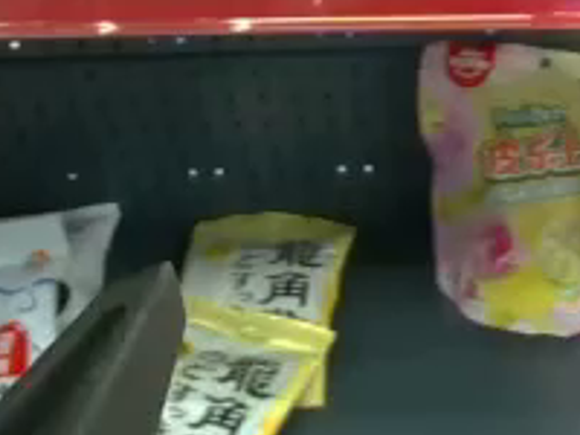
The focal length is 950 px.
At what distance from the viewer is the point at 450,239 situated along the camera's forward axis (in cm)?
70.5

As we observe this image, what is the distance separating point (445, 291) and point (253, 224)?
0.563 feet

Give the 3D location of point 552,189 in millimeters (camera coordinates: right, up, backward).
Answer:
(182, 20, -648)

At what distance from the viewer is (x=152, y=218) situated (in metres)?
0.85

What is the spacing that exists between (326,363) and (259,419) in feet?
0.26

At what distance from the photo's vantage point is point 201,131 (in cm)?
77.6

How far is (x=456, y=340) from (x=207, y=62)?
10.78 inches

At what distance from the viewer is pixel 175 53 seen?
73.1cm

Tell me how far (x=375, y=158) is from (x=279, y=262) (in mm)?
112

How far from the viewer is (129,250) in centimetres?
82.9

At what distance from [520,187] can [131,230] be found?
350 millimetres

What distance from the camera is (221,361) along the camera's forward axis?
0.70 meters

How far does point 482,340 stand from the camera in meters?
0.70

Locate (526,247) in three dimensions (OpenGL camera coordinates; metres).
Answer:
(0.168, -0.021, -0.664)

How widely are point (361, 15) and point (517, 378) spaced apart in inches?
16.06

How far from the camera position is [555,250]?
65.8 cm

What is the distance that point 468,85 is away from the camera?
25.77 inches

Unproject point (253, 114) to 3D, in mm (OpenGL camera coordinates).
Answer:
(-24, 76, -757)
